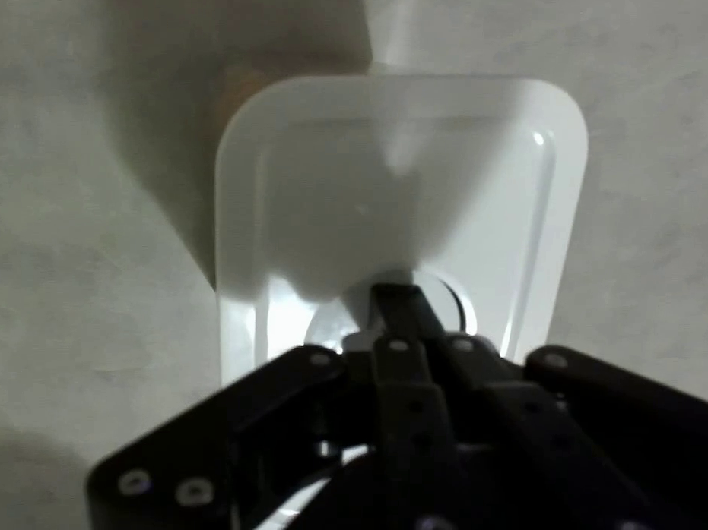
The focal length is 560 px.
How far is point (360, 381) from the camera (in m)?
0.122
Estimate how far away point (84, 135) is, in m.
0.288
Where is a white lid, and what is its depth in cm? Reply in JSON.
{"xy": [395, 200], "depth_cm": 15.9}
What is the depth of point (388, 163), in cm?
15.4
